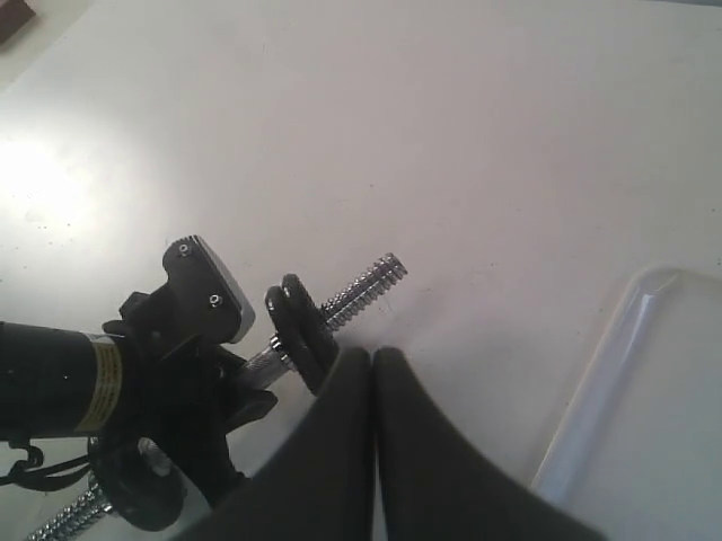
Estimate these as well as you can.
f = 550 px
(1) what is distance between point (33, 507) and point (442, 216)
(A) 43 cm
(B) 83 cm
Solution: (A)
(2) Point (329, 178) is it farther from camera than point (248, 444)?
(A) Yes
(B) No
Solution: (A)
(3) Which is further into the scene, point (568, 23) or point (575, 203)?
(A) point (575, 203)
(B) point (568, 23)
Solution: (B)
